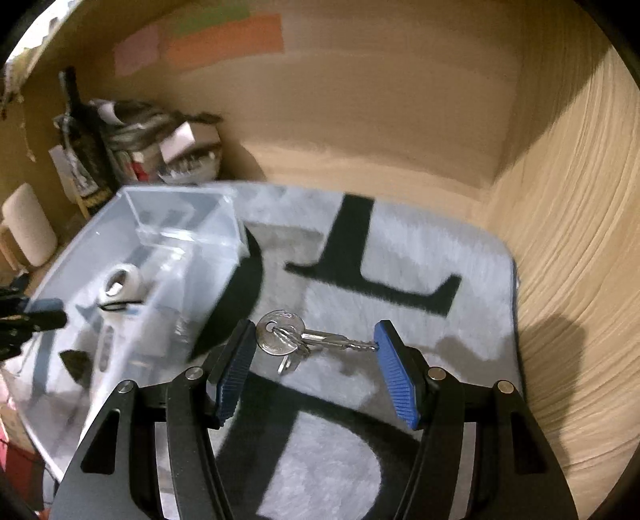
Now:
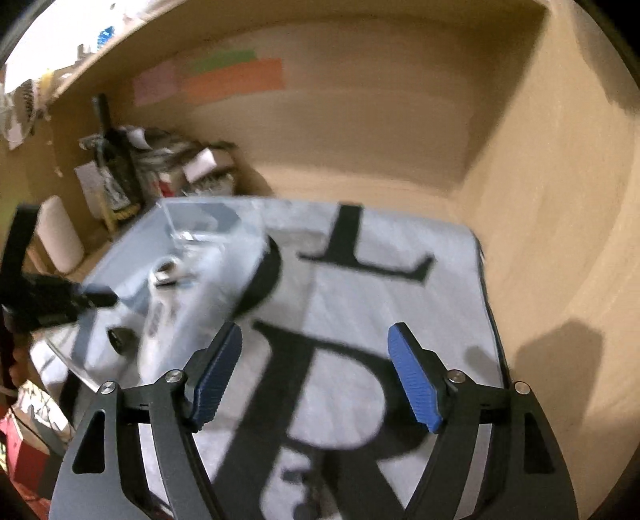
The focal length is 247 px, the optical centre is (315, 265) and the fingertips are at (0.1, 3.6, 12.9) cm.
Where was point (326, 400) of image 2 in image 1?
[306, 477]
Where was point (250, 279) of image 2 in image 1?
[220, 296]
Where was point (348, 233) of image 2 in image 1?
[353, 236]
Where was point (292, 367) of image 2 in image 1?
[266, 432]
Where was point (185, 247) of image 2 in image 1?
[151, 246]
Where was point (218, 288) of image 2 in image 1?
[181, 307]
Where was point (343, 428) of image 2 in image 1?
[325, 511]
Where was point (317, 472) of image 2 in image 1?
out of view
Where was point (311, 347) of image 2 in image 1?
[291, 402]
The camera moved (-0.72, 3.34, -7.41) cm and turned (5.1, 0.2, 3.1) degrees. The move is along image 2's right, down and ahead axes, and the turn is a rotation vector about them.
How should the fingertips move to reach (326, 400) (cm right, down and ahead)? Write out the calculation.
Match in image 1: (306, 477)
Lens distortion: too large to triangulate
Depth: about 17.3 cm
Right of the camera: about 0.8 cm
Down from the camera: about 10.5 cm
Offset = (right, down, depth) - fingertips = (0.8, 10.5, 17.3) - (0.1, 3.6, 12.9) = (0.7, 6.9, 4.4) cm
Between the fingers? no
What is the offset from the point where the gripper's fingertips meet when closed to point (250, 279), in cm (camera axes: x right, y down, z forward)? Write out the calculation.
Match in image 1: (220, 296)
Lens distortion: small
Corrected for the turn = (220, 296) rotated by (-5.1, -0.2, -3.1) degrees = (220, 324)
Disparity in y = 324 - 279 = 45 px
Pixels from centre = 324 - 265 = 59 px
Depth = (focal length * move down - pixels from centre * move ahead) / disparity = (247 * 3.34 - 59 * (-7.41)) / 45 = (824.98 - (-437.19)) / 45 = 1262.17 / 45 = 28.0 cm
Right of the camera: about -7.6 cm
Down from the camera: about 1.6 cm
Offset = (right, down, depth) - fingertips = (-7.6, 1.6, 28.0) - (0.1, 3.6, 12.9) = (-7.7, -2.0, 15.1) cm
Between the fingers? no
